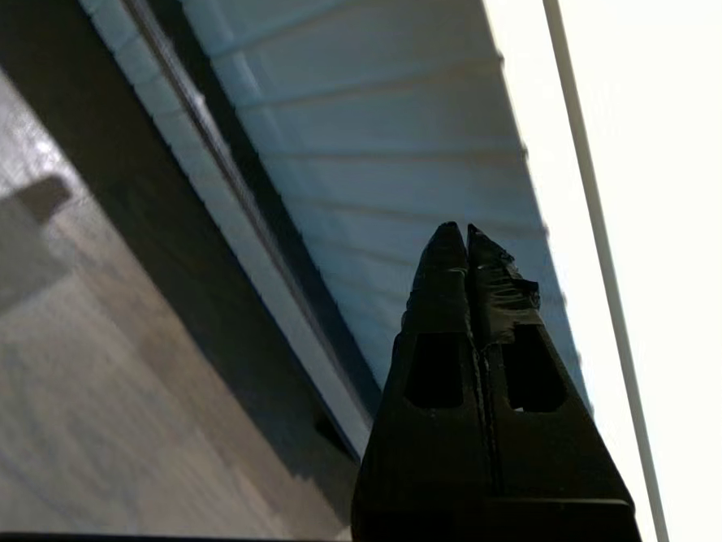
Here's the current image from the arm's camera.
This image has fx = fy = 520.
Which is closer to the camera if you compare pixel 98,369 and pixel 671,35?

pixel 671,35

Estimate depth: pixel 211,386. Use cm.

53.8cm

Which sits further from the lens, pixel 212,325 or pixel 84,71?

pixel 212,325

